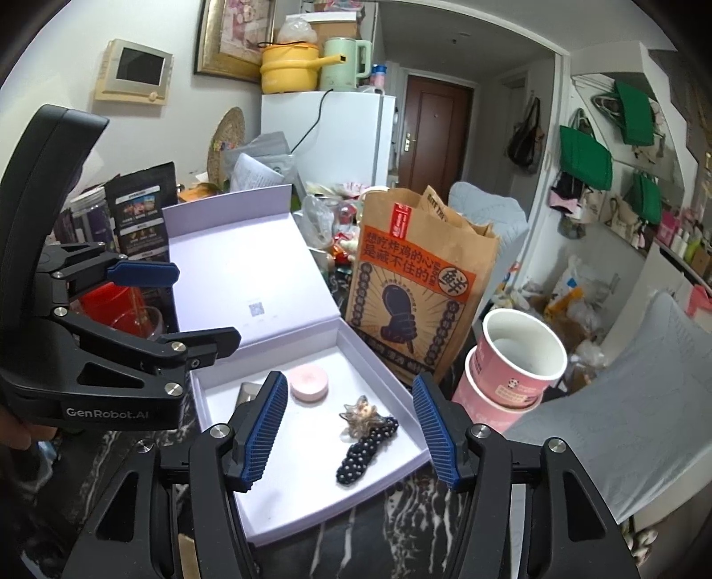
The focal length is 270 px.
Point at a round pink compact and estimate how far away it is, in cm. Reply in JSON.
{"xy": [309, 380], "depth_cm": 33.6}
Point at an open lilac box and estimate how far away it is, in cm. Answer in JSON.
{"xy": [392, 387], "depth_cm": 31.5}
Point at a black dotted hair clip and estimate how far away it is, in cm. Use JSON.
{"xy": [366, 448], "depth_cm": 26.3}
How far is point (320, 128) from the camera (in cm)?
85.0
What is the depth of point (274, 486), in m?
0.237
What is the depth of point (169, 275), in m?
0.170
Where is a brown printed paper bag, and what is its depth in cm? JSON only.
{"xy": [418, 290], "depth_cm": 29.9}
